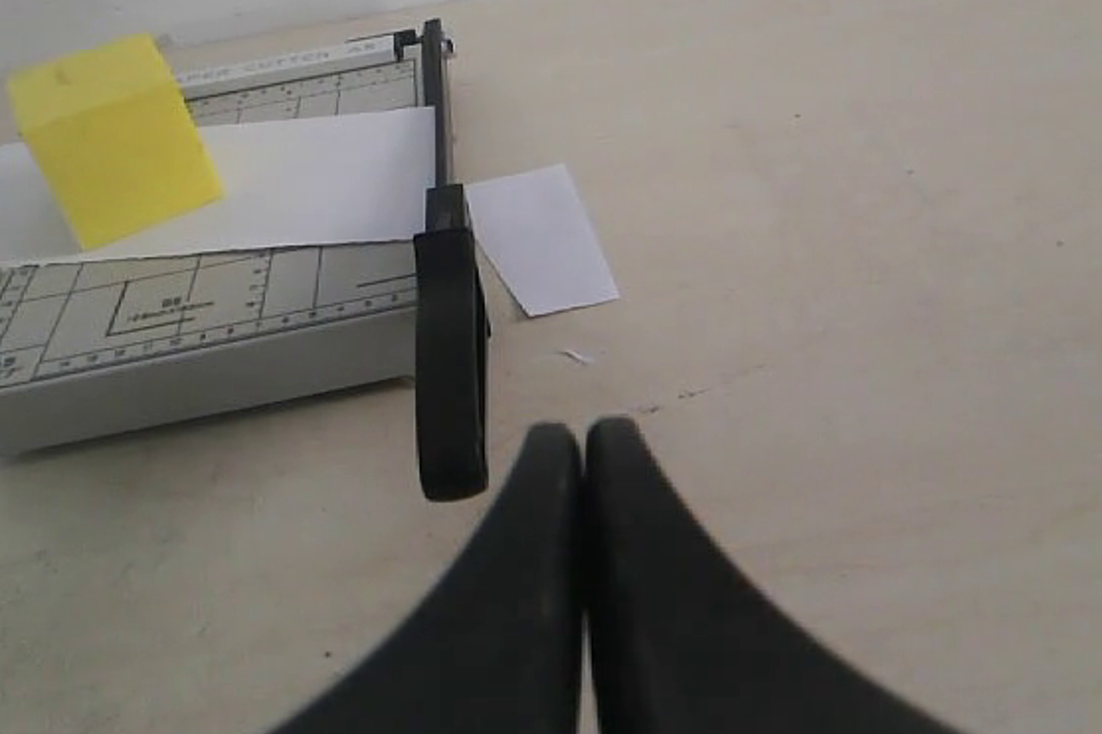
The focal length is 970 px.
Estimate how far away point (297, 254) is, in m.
0.390
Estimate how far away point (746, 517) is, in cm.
30.6
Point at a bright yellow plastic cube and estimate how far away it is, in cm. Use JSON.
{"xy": [103, 121], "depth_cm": 39.1}
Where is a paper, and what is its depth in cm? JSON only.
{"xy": [531, 222], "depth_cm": 44.5}
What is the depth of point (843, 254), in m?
0.397
